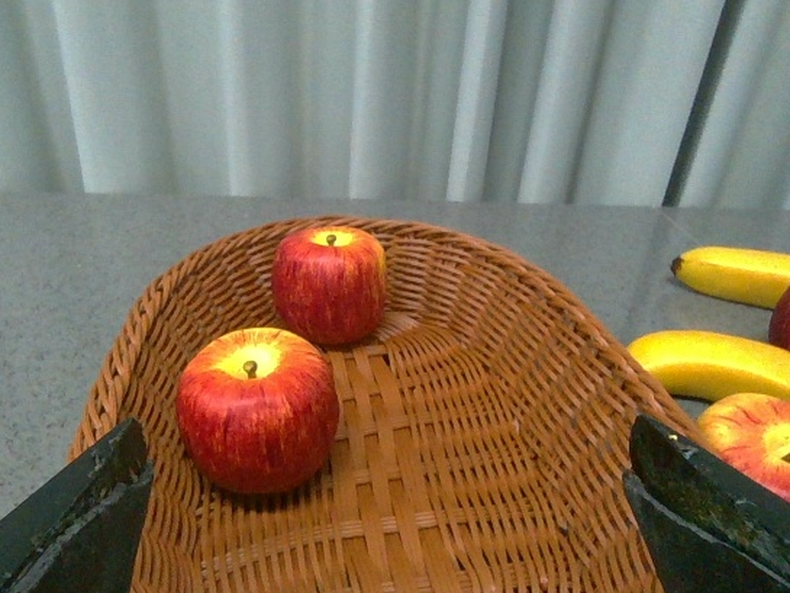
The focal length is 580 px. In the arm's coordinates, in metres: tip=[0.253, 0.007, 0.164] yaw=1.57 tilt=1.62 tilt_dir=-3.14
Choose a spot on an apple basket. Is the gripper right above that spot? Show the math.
Apple basket: at (463, 516)
Where the gripper would land: below the picture
Offset right in the picture ≈ 0.055 m
Offset up in the picture ≈ 0.103 m
Picture right, in the arm's axes = (cos(yaw), sin(yaw)) = (cos(1.57), sin(1.57)) = (0.001, 1.000)
Picture up, in the arm's axes = (-sin(yaw), cos(yaw)) = (-1.000, 0.001)
Move = offset right × picture right + offset up × picture up = 0.055 × (0.001, 1.000) + 0.103 × (-1.000, 0.001) = (-0.103, 0.055) m
New position = tip + move = (0.253, 0.007) + (-0.103, 0.055) = (0.150, 0.062) m
Length of the move = √((-0.103)² + 0.055²) = 0.117 m
Lined up (within 0.02 m)? 0.117 ≥ 0.02, so no
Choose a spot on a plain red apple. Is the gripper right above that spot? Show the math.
Plain red apple: at (257, 403)
Where the gripper would land: below the picture
Offset right in the picture ≈ -0.035 m
Offset up in the picture ≈ 0.108 m
Picture right, in the arm's axes = (cos(yaw), sin(yaw)) = (cos(1.57), sin(1.57)) = (0.001, 1.000)
Picture up, in the arm's axes = (-sin(yaw), cos(yaw)) = (-1.000, 0.001)
Move = offset right × picture right + offset up × picture up = -0.035 × (0.001, 1.000) + 0.108 × (-1.000, 0.001) = (-0.108, -0.035) m
New position = tip + move = (0.253, 0.007) + (-0.108, -0.035) = (0.145, -0.028) m
Length of the move = √((-0.108)² + (-0.035)²) = 0.114 m
Lined up (within 0.02 m)? 0.114 ≥ 0.02, so no
